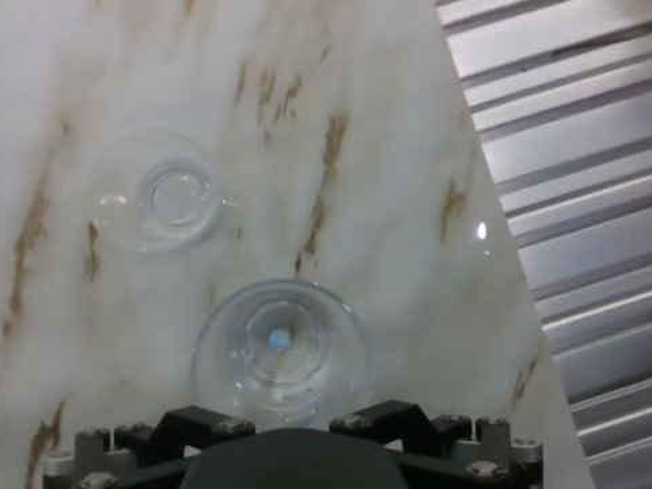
Does point x=481, y=174 sit beyond the 200 mm mark from the camera?
Answer:
yep
What's the depth to point x=38, y=193 in millimeters? A rough figure will do.
Answer:
I'd say 421 mm.
What is the depth value of point x=501, y=69 in millimeters? A rough figure will do.
Answer:
Roughly 448 mm.
How far does the camera sit from point x=19, y=307 in millimeters? A rough figure will do.
Answer:
420 mm.
So how far away from us is point x=15, y=88 in this picture in millimeters? A rough figure will do.
Answer:
About 420 mm from the camera.
Give me the range from the camera to point x=628, y=382. Answer in millimeters. A rough figure will do.
Answer:
456 mm from the camera.
How far is point x=443, y=395 from where the picture was taken in millimeters? A rough figure will do.
Answer:
About 442 mm from the camera.
